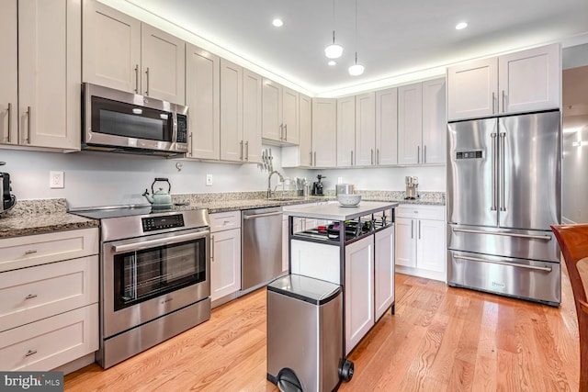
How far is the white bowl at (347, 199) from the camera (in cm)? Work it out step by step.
Endpoints: (336, 198), (361, 198)
Actual span ≈ 18.3 cm
Span in the image = 361 - 336 = 25 px
Focal length ≈ 280 px
Distance = focal length × actual span / span in the image = 280 × 18.3 / 25 = 205.0 cm
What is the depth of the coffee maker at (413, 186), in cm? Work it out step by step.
Endpoints: (412, 175), (412, 199)
Actual span ≈ 32.7 cm
Span in the image = 199 - 175 = 24 px
Distance = focal length × actual span / span in the image = 280 × 32.7 / 24 = 381.5 cm
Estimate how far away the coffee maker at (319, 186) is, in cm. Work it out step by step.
Endpoints: (320, 174), (317, 195)
Actual span ≈ 35.9 cm
Span in the image = √((320 - 317)² + (195 - 174)²) = 21 px
Distance = focal length × actual span / span in the image = 280 × 35.9 / 21 = 478.7 cm
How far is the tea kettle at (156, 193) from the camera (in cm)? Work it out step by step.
Endpoints: (142, 195), (171, 195)
Actual span ≈ 24.6 cm
Span in the image = 171 - 142 = 29 px
Distance = focal length × actual span / span in the image = 280 × 24.6 / 29 = 237.5 cm
